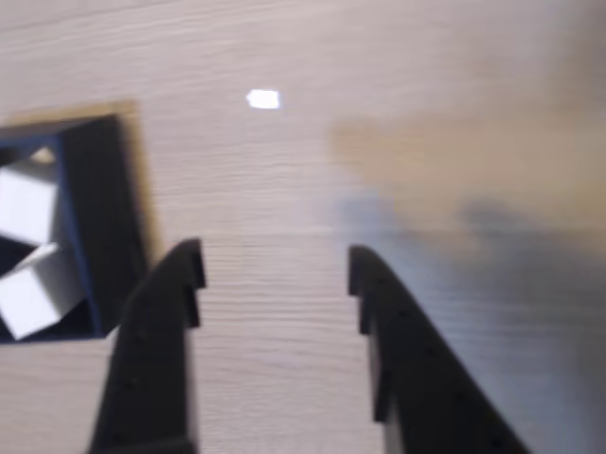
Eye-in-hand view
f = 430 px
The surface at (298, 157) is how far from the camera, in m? Approximately 0.201 m.
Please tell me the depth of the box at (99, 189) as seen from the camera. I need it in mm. 189 mm or so.
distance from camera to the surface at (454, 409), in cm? It's about 6.7 cm away.
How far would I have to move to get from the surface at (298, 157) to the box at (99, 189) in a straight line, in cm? Roughly 9.6 cm in a straight line.
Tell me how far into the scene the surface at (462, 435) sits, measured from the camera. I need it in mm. 61 mm, roughly.
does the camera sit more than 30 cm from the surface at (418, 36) Nope
